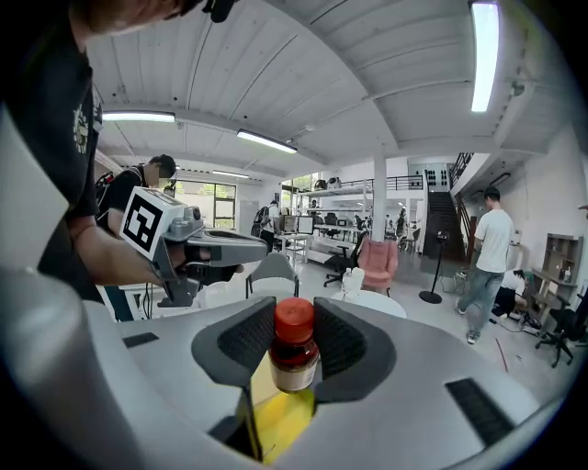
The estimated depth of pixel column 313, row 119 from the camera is 77.5 inches.
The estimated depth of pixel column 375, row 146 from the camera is 99.5 inches.
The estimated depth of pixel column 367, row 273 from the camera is 77.0 inches.
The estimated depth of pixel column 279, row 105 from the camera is 64.5 inches.
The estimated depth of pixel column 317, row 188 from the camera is 141.5 inches.
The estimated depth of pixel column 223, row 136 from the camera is 95.8 inches.
